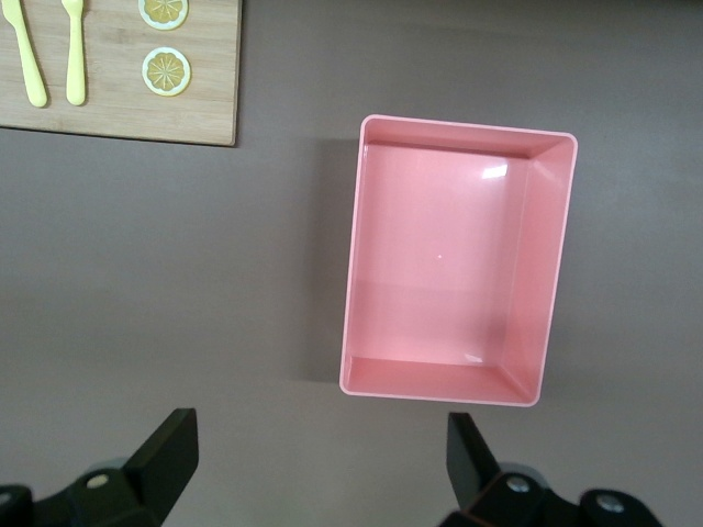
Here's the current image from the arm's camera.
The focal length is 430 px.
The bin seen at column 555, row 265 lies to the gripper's right.
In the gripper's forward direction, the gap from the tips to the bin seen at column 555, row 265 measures 33.2 centimeters.
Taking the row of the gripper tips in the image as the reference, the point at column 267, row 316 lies above it.
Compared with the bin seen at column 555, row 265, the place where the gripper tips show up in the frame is lower.
